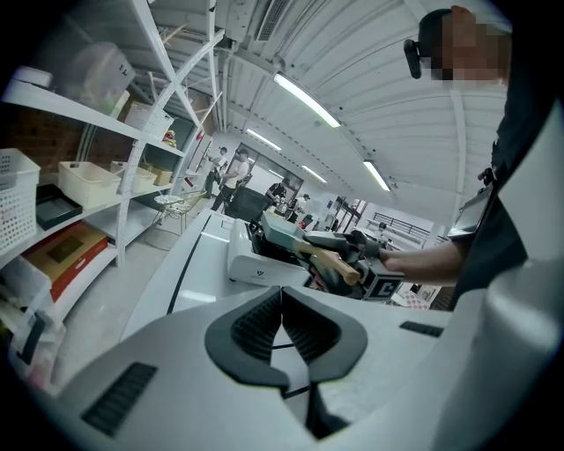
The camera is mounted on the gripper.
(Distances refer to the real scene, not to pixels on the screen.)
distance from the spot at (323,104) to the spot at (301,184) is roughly 2.80 m
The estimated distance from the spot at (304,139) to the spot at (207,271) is 3.82 m.
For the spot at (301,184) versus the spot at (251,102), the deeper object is the spot at (301,184).
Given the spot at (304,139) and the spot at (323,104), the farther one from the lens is the spot at (304,139).
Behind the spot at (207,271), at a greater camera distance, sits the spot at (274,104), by 1.95 m.
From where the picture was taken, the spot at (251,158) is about 4.18 m away.
